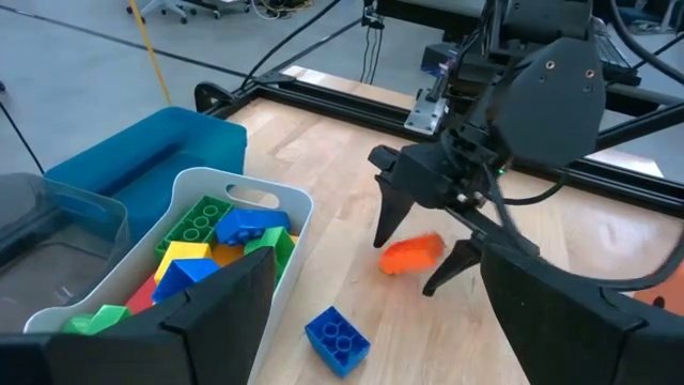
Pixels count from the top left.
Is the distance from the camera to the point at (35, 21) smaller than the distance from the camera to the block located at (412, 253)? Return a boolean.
False
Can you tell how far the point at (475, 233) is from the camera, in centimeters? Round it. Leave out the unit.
29
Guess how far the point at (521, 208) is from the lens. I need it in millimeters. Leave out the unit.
481
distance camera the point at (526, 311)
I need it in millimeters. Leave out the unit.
84
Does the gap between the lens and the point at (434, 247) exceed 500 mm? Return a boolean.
False
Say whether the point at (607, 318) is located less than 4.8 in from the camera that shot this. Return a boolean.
True
